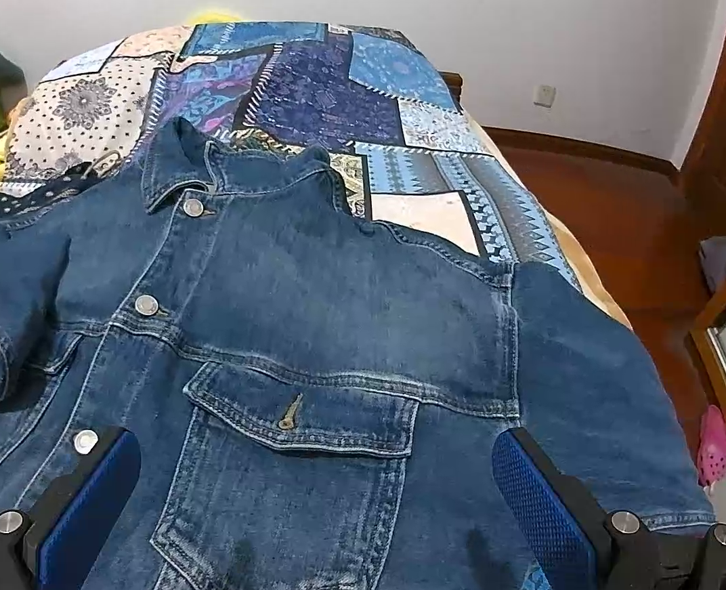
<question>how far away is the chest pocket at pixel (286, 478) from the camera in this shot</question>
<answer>About 20.2 cm.</answer>
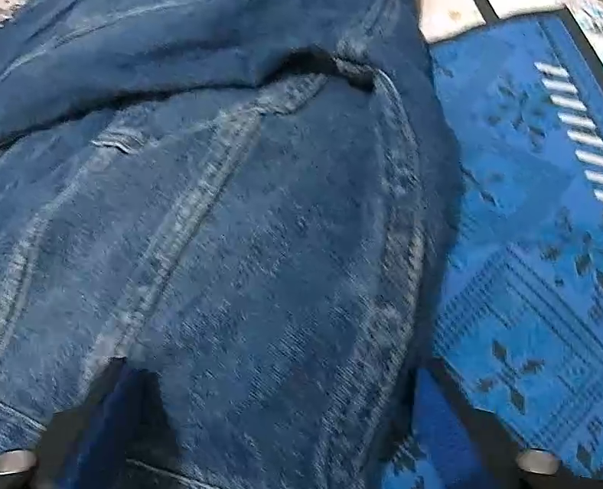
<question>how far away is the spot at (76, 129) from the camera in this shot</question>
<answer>About 24.3 cm.</answer>
